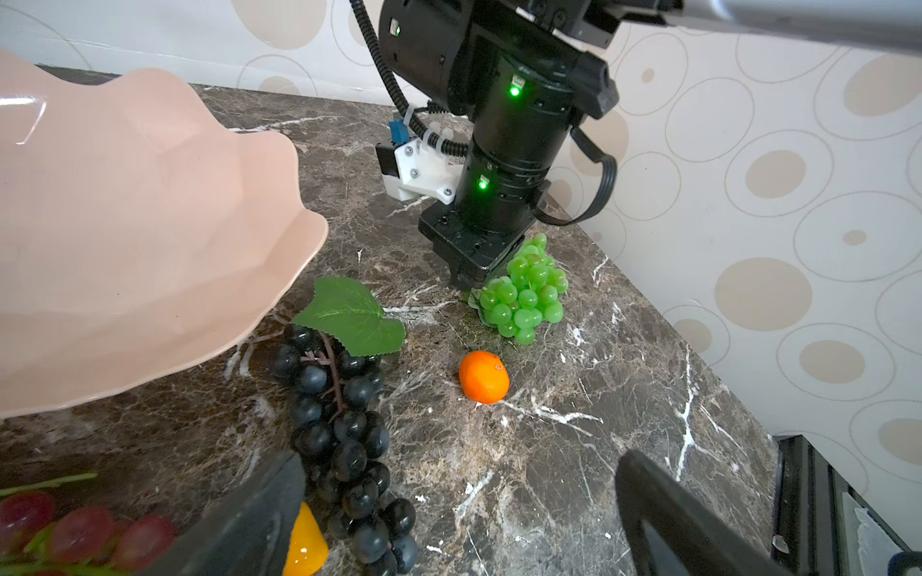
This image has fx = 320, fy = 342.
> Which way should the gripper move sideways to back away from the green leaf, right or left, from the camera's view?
right
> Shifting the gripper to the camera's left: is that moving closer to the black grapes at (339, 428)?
yes
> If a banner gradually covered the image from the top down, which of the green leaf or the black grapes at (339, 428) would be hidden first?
the green leaf
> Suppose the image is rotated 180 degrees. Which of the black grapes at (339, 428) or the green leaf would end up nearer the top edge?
the black grapes
